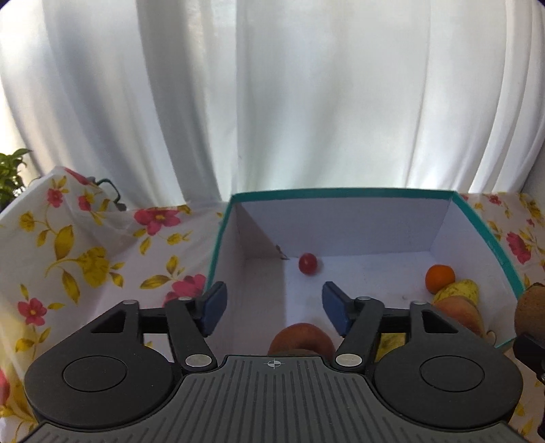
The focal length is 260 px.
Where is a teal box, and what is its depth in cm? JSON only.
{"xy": [341, 194], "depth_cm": 28.0}
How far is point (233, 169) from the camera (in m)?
0.412
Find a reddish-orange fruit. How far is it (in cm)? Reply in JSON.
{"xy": [300, 339], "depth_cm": 19.9}
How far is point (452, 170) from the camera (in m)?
0.412
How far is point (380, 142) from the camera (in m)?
0.388
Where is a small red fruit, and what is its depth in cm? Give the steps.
Location: (308, 263)
Edge pixels: (308, 253), (308, 275)
Size in the image = 275 - 253 = 22 px
True size ~ 2.9 cm
Depth = focal length * true size / size in the image = 260 * 2.9 / 22 = 34.3 cm
